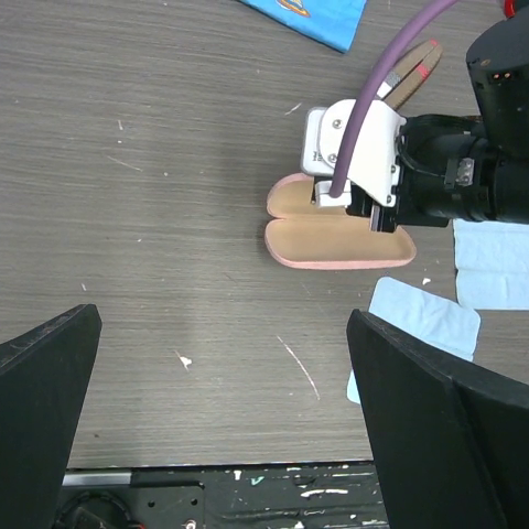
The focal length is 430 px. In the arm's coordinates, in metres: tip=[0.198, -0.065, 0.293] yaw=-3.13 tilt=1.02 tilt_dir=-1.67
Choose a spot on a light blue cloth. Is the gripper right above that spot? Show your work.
Light blue cloth: pixel (446, 325)
Spot straight below the gripper: (170, 318)
Error right in the image ≈ 0.306 m
Error up in the image ≈ -0.005 m
Image right, in the arm's axes = (cos(yaw), sin(yaw)) = (cos(-3.13), sin(-3.13)) = (-1.000, -0.012)
Image up, in the arm's axes = (-sin(yaw), cos(yaw)) = (0.012, -1.000)
Move = error right × image right + error up × image up = 0.306 × (-1.000, -0.012) + (-0.005) × (0.012, -1.000) = (-0.306, 0.001) m
Goal = tip + move = (0.198, -0.065) + (-0.306, 0.001) = (-0.108, -0.064) m
Distance to move = √((-0.306)² + 0.001²) = 0.306 m
Lined up (within 0.02 m)? 0.306 ≥ 0.02, so no
